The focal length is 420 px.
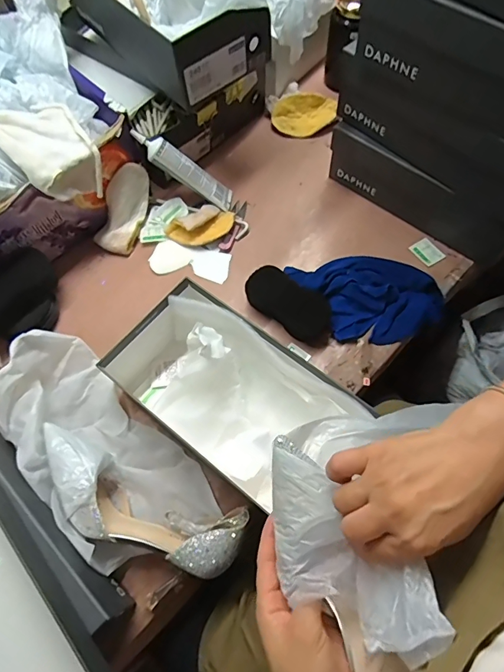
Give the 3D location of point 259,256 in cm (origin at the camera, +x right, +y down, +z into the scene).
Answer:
(1.2, -12.3, 66.2)

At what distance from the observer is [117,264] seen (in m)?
0.663

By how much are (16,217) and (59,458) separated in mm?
319

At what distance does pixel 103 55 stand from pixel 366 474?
73.8cm

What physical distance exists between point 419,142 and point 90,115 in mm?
442

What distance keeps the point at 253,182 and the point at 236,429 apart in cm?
42.7

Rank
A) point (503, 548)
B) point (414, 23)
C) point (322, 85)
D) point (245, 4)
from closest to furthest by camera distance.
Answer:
point (503, 548), point (414, 23), point (245, 4), point (322, 85)

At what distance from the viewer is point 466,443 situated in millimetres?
282

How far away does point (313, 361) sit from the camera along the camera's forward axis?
57.8 centimetres

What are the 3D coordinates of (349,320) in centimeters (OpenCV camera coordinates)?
(13.6, -2.1, 59.0)

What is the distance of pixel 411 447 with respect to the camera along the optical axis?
0.292m

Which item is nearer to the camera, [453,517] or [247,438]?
[453,517]

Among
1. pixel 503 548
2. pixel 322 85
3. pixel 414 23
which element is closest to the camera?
pixel 503 548

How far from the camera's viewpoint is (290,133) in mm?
753

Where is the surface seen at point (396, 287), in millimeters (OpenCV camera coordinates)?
(202, -67, 591)

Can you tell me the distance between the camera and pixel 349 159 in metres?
0.653

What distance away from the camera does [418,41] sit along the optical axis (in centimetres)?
46.1

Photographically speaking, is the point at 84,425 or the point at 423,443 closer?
the point at 423,443

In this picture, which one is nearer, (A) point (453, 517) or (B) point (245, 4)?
(A) point (453, 517)

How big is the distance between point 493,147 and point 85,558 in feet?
2.037

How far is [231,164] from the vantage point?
73.4 centimetres

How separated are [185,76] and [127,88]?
0.190 meters

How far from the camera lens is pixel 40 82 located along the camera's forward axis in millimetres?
624
